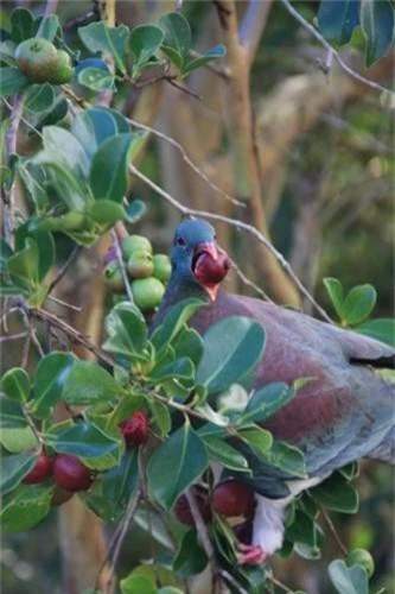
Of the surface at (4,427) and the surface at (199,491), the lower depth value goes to the surface at (4,427).
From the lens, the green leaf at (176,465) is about 116cm away.
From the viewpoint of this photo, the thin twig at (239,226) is 137cm away.
